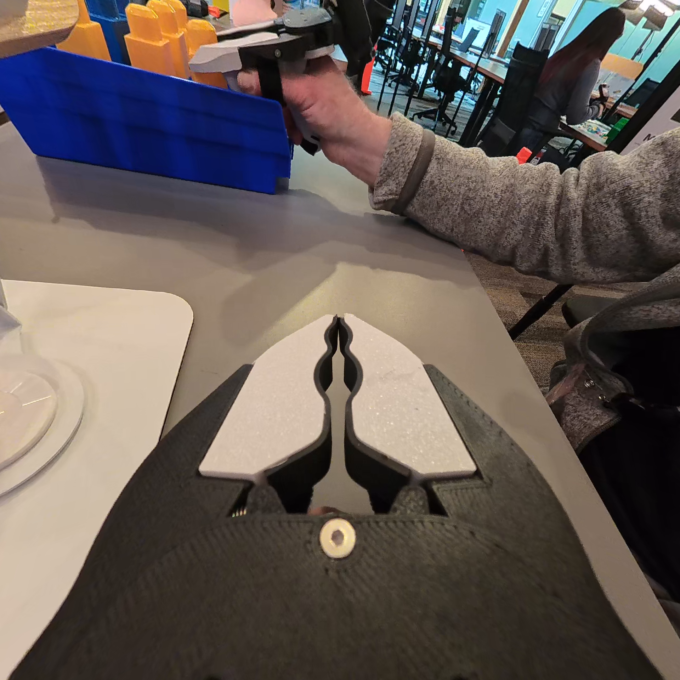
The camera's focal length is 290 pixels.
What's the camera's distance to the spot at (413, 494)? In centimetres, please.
approx. 5.8 centimetres

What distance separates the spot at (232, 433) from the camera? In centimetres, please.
approx. 7.1 centimetres

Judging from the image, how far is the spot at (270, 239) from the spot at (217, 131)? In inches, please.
approx. 5.0 inches

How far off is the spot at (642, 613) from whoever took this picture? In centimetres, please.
approx. 16.7 centimetres

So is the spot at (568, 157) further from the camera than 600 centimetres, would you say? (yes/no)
no

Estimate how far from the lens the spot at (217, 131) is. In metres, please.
approx. 0.308 metres

